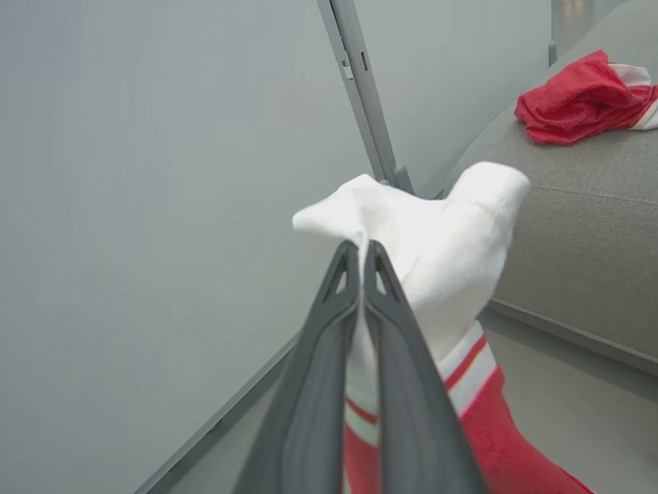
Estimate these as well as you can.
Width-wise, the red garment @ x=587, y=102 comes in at 10.0 centimeters.
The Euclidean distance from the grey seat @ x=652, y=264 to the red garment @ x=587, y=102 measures 21.5 centimeters.
